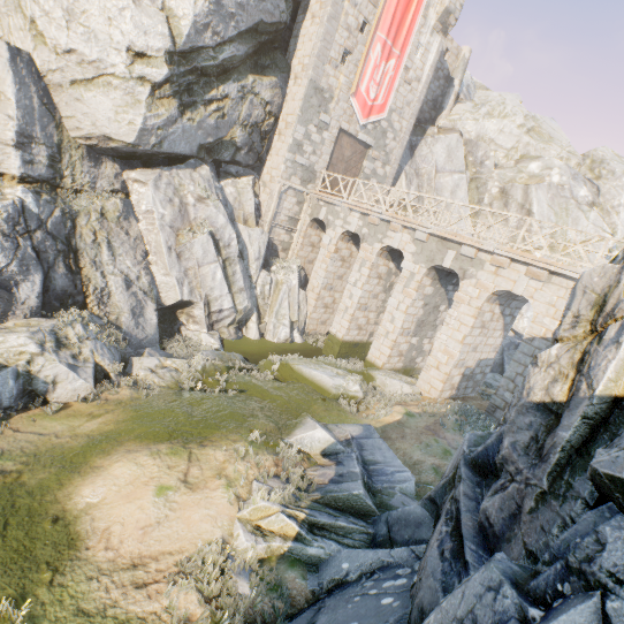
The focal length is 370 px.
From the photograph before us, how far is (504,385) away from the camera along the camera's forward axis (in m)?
13.6

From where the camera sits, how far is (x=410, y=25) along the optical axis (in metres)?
21.9

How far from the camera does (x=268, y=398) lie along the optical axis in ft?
42.1

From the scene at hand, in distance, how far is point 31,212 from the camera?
12.7 m

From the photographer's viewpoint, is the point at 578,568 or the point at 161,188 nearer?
the point at 578,568

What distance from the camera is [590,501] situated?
11.4 feet

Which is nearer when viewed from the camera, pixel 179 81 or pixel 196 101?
pixel 179 81

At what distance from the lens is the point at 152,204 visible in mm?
16235

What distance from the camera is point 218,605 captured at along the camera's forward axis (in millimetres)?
6258

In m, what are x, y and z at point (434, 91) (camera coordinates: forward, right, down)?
(29.33, 9.73, -17.50)

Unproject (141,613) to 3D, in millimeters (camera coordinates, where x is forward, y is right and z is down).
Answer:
(5931, -2762, 4865)

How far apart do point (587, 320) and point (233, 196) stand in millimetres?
18578

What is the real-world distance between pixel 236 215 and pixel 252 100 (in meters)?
5.99

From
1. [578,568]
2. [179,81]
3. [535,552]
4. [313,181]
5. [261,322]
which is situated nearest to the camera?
[578,568]

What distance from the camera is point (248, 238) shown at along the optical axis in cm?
2005

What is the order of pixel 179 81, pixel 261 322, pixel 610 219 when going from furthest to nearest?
pixel 610 219, pixel 261 322, pixel 179 81

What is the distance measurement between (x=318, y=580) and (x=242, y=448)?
3.23 m

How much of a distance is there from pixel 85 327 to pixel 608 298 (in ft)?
45.3

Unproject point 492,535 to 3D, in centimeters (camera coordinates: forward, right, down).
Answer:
(472, 231, 288)

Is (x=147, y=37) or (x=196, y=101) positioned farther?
(x=196, y=101)

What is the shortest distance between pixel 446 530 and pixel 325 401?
7.73 meters

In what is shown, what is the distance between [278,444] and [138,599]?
4.48m

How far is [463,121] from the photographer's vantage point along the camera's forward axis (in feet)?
99.8
